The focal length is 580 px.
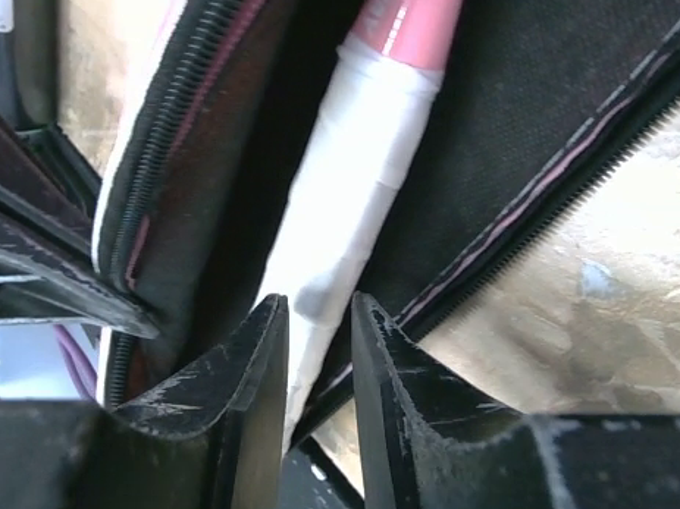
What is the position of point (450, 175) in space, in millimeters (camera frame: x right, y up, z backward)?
(31, 22, -161)

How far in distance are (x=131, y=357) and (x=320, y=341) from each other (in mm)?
69

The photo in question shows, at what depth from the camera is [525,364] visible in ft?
0.508

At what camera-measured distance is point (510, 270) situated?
6.05 inches

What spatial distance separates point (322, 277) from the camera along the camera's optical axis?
0.162m

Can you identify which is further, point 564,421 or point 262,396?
point 262,396

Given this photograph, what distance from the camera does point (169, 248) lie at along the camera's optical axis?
0.164 meters

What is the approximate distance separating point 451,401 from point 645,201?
74mm

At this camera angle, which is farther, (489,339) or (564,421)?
(489,339)

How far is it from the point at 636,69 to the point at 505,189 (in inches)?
1.61

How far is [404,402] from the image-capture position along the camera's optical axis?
7.9 centimetres

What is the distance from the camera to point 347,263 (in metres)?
0.160

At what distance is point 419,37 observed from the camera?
12.9 cm

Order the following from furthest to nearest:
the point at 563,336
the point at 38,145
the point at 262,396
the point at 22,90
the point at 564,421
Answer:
1. the point at 38,145
2. the point at 22,90
3. the point at 563,336
4. the point at 262,396
5. the point at 564,421

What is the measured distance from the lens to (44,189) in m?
0.167

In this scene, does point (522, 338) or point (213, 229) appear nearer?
point (522, 338)

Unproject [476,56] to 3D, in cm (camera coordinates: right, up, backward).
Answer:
(3.5, 5.1, -14.7)

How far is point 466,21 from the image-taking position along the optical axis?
14.7 centimetres

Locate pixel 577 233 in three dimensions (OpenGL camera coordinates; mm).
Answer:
(56, 5, -138)

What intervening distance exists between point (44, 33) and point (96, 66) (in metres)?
0.069

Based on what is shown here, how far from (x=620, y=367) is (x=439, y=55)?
8.3cm

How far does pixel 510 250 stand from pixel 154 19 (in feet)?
0.764

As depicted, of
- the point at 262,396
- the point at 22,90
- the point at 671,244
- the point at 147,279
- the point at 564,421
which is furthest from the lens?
the point at 22,90
